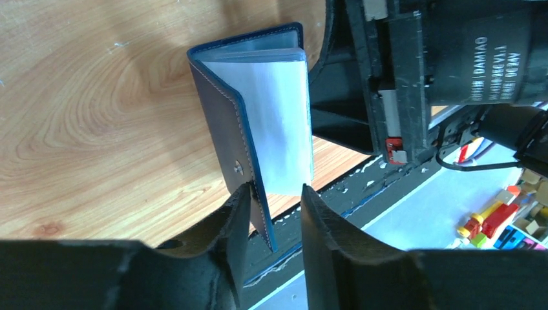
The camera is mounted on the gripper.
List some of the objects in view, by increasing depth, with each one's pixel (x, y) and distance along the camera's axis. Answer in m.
- colorful toy block: [480, 239]; 0.713 m
- colorful toy block: [494, 224]; 0.732 m
- colorful toy block: [515, 190]; 0.758 m

